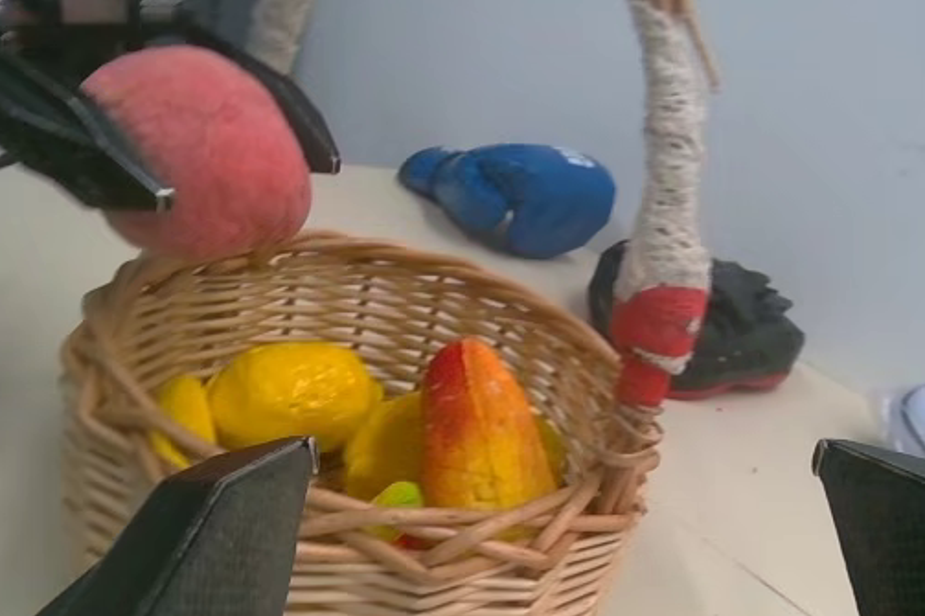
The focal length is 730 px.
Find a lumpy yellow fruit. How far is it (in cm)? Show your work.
Pixel: (287, 390)
Opposite edges: (208, 397), (383, 397)
Span in pixels = 383 − 208 = 175 px
Real span ≈ 7.2 cm
Depth = focal length × real span / span in pixels = 730 × 7.2 / 175 = 30.0 cm
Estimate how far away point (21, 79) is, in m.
0.180
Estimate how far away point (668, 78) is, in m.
0.181
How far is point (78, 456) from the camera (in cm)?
20.3
